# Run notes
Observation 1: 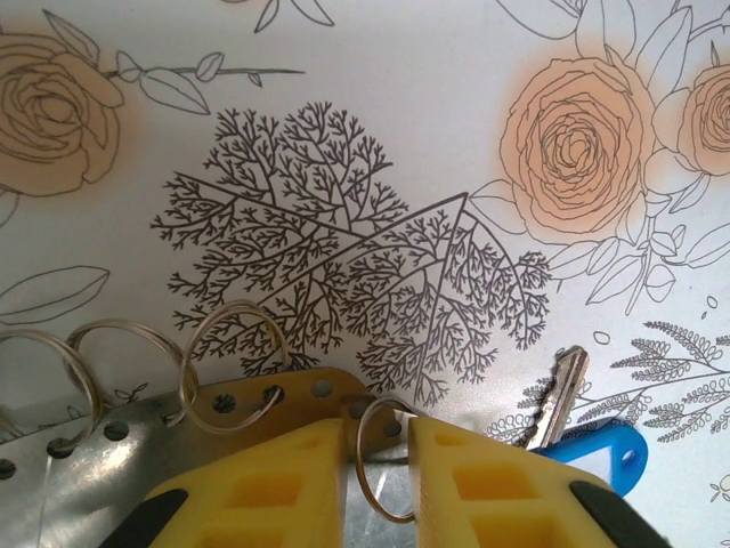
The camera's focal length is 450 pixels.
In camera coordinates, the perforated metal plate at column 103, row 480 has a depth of 0.087 metres.
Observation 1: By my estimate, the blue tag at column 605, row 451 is 0.114 metres from the camera.
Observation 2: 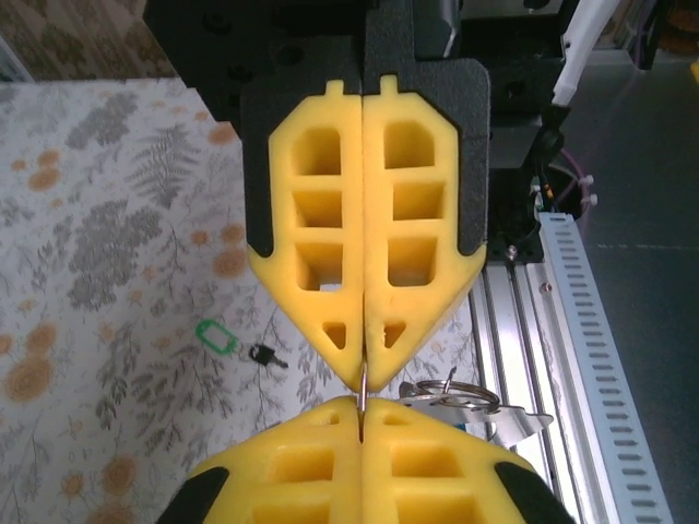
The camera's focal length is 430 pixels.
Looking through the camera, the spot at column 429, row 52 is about 0.087 metres away.
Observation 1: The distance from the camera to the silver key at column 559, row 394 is 0.110 metres.
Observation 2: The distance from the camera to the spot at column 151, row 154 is 0.573 metres.
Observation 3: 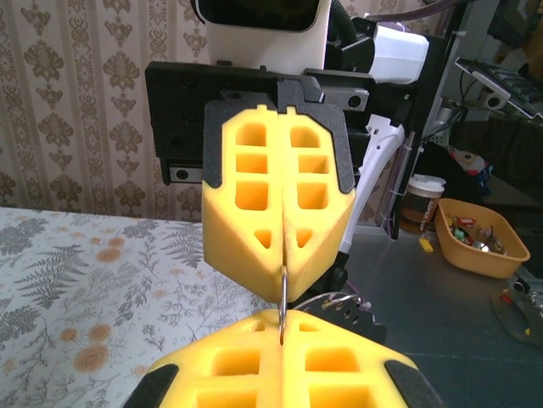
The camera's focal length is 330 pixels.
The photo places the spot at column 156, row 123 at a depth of 0.140 metres.
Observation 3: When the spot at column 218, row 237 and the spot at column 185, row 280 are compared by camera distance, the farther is the spot at column 185, row 280.
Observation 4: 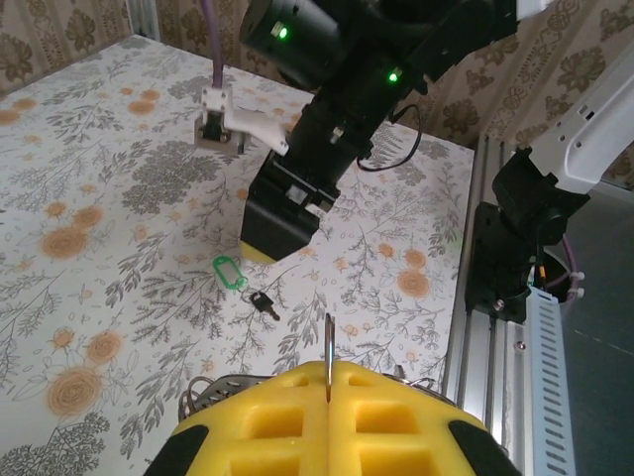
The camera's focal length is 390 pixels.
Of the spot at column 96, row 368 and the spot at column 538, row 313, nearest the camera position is the spot at column 96, row 368.
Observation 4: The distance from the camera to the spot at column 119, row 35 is 0.783 metres.
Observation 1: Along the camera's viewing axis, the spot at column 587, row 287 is 0.107 metres out.
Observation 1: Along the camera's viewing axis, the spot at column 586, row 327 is 0.109 metres out.
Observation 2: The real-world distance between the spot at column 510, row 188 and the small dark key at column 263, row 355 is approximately 0.305 metres.
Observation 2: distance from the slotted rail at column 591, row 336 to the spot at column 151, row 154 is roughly 0.573 metres
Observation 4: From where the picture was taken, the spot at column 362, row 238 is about 0.504 metres away.
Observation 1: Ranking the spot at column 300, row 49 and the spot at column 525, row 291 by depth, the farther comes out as the spot at column 525, row 291.
